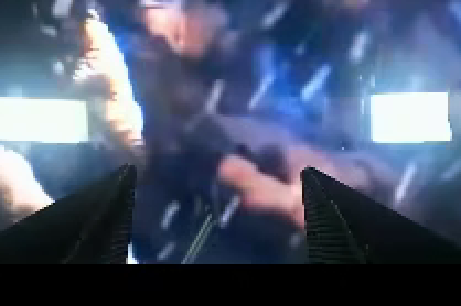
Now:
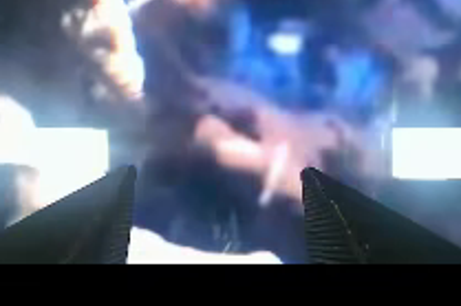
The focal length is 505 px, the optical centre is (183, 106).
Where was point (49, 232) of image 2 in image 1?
on the gripper
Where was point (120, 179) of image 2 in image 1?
on the gripper
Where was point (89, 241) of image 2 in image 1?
on the gripper
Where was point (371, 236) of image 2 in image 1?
on the gripper
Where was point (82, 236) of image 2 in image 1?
on the gripper
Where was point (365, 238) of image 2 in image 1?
on the gripper
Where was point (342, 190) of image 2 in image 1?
on the gripper
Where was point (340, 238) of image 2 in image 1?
on the gripper
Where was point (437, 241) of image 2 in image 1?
on the gripper
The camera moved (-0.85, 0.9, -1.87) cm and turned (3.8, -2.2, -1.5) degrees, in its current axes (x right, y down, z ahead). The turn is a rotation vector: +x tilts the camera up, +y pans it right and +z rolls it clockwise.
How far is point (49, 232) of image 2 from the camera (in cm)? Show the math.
Match in image 1: it moves with the camera, so can't triangulate
Depth by eye ≈ 11.1 cm
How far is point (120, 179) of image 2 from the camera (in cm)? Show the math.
Match in image 1: it moves with the camera, so can't triangulate
Depth by eye ≈ 14.9 cm
